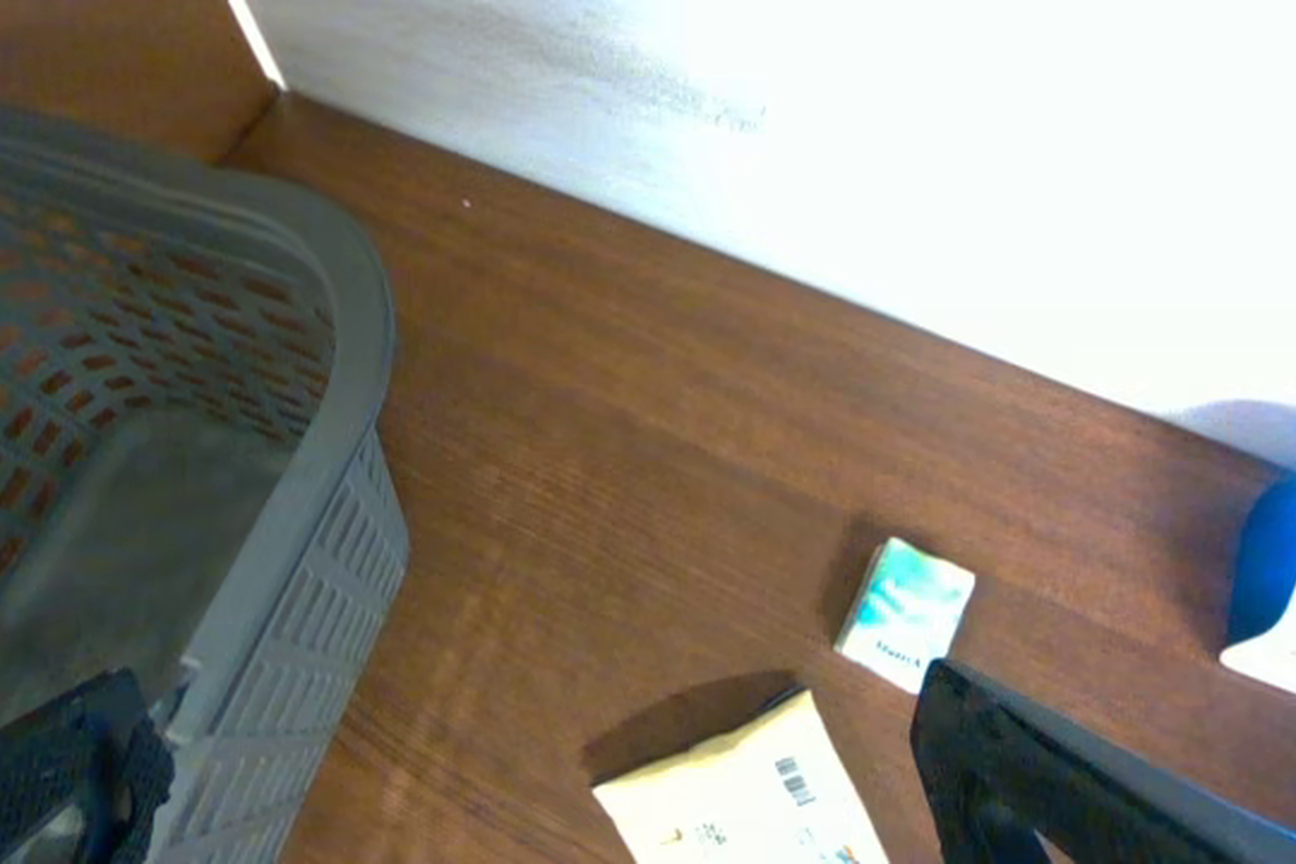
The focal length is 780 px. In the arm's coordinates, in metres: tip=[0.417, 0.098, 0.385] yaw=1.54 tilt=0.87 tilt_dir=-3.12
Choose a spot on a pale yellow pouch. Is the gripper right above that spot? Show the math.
Pale yellow pouch: pixel (752, 800)
Going straight down, the gripper lands at: (575, 758)
Offset right in the image ≈ 0.096 m
Offset up in the image ≈ -0.021 m
Image right, in the arm's axes = (cos(yaw), sin(yaw)) = (cos(1.54), sin(1.54)) = (0.031, 1.000)
Image up, in the arm's axes = (-sin(yaw), cos(yaw)) = (-1.000, 0.031)
Move = offset right × image right + offset up × image up = 0.096 × (0.031, 1.000) + (-0.021) × (-1.000, 0.031) = (0.024, 0.095) m
New position = tip + move = (0.417, 0.098) + (0.024, 0.095) = (0.441, 0.193) m
Length of the move = √(0.024² + 0.095²) = 0.098 m
Lined up (within 0.02 m)? 0.098 ≥ 0.02, so no
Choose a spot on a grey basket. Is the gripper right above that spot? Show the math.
Grey basket: pixel (80, 315)
Going straight down, the gripper lands at: (575, 758)
Offset right in the image ≈ -0.271 m
Offset up in the image ≈ 0.224 m
Image right, in the arm's axes = (cos(yaw), sin(yaw)) = (cos(1.54), sin(1.54)) = (0.031, 1.000)
Image up, in the arm's axes = (-sin(yaw), cos(yaw)) = (-1.000, 0.031)
Move = offset right × image right + offset up × image up = -0.271 × (0.031, 1.000) + 0.224 × (-1.000, 0.031) = (-0.232, -0.264) m
New position = tip + move = (0.417, 0.098) + (-0.232, -0.264) = (0.185, -0.166) m
Length of the move = √((-0.232)² + (-0.264)²) = 0.351 m
Lined up (within 0.02 m)? 0.351 ≥ 0.02, so no
